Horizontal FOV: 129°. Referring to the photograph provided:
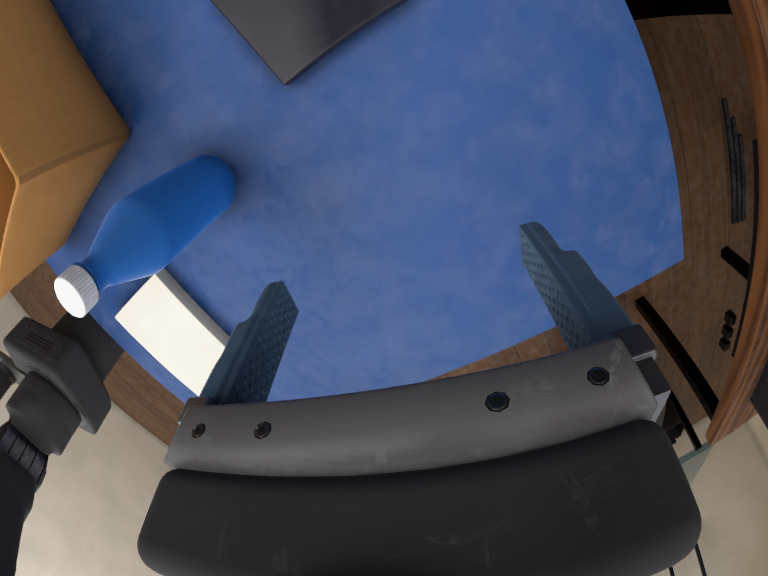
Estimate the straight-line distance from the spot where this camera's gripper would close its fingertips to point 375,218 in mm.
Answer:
212

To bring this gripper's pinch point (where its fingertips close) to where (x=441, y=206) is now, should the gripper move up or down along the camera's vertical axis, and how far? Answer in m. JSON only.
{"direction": "up", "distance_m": 0.077}

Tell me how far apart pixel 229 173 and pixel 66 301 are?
8.36 inches

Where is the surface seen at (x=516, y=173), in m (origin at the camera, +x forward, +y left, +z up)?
(0.318, -0.136, 0.117)

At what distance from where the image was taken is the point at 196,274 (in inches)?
15.92

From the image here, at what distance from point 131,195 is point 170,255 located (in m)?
0.059

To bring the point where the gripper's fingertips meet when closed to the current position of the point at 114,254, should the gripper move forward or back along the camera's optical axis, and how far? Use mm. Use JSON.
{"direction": "forward", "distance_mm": 29}

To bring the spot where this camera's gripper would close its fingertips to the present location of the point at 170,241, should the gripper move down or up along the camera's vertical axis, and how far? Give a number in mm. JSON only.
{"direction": "up", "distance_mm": 28}

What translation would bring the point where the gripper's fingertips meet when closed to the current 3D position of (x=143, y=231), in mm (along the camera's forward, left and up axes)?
(47, 181, 33)

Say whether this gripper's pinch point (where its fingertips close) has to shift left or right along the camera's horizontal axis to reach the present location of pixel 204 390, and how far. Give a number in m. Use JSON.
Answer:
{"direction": "left", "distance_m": 0.071}

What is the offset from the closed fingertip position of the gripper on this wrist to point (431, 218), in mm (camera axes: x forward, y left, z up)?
(198, -43, 65)

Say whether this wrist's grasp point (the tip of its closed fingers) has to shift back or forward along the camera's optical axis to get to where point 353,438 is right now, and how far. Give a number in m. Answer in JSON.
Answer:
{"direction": "back", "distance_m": 0.093}

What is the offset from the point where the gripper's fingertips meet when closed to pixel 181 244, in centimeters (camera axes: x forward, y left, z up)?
(9.3, 17.5, 2.8)

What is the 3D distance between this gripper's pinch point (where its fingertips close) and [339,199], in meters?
0.215

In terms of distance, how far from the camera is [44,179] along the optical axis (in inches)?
7.52

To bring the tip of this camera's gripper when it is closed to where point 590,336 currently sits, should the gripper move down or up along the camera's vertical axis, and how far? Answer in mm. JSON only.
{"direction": "down", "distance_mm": 21}

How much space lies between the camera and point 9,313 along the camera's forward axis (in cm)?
139.0

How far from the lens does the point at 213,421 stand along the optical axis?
74 millimetres

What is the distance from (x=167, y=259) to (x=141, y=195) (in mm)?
56

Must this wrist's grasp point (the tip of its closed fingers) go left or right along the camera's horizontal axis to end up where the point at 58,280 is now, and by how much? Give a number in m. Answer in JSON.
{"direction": "left", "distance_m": 0.212}
